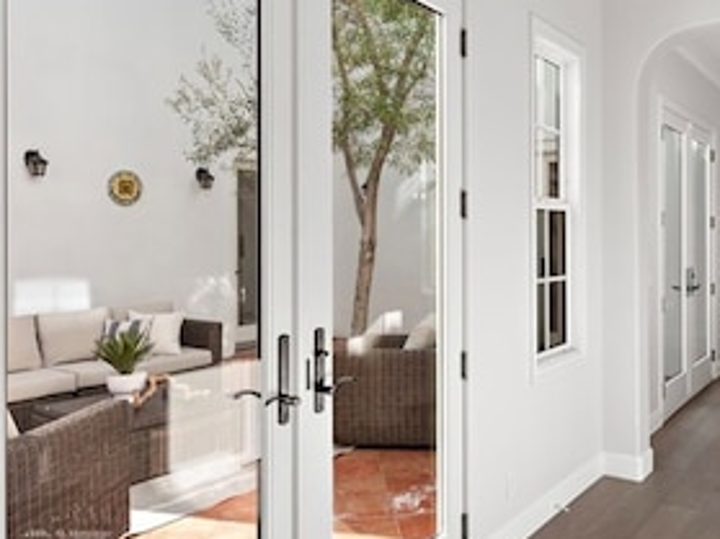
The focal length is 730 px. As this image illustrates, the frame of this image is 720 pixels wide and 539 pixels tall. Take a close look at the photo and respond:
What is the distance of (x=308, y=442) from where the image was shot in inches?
87.5

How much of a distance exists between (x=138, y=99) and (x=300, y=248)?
0.61 m

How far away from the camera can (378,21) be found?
2.53 m

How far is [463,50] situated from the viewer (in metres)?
2.86

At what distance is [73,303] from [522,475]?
237 centimetres

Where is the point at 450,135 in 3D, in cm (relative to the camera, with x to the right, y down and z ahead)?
(36, -53, 283)

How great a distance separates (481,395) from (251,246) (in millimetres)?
1393

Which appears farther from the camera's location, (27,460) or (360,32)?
(360,32)

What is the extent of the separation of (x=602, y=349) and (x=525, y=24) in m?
1.93

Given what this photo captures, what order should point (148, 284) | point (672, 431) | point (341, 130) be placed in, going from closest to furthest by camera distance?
1. point (148, 284)
2. point (341, 130)
3. point (672, 431)

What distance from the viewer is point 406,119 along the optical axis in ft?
8.81

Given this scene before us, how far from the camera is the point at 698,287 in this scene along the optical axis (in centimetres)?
634

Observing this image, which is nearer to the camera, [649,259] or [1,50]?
[1,50]

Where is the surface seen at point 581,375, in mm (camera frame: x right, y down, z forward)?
(1239, 580, 3968)

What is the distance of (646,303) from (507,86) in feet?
6.20

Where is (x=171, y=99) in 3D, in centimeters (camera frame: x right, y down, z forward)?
(-46, -43, 188)

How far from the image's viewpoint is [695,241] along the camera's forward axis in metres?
6.26

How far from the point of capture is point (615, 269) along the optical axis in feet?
13.6

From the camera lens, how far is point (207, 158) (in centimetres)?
197

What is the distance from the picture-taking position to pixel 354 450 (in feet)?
8.22

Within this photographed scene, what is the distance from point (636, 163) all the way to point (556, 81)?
0.71 meters

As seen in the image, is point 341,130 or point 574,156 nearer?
point 341,130

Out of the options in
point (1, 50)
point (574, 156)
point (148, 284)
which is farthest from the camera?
point (574, 156)
